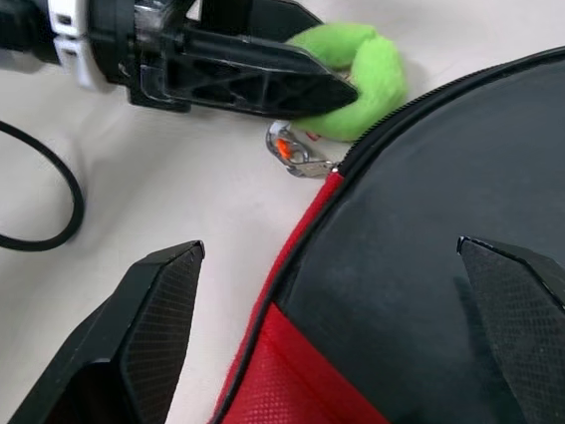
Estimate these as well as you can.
How far does the camera sit from the surface at 134,159? (Unit: cm) Answer: about 21.7 cm
Give the 3D distance separating the surface at 37,15 and the surface at 358,265. (Unit: cm) Answer: about 15.4 cm
Please compute the straight-line distance between the surface at 134,159 and the surface at 129,307. (Unit: cm) Answer: about 16.5 cm
Along the viewing direction, how far away is the surface at 129,307? (Unit: cm) Answer: about 6.9 cm
Depth to the surface at 358,265, please. (Unit: cm) Answer: about 13.4 cm
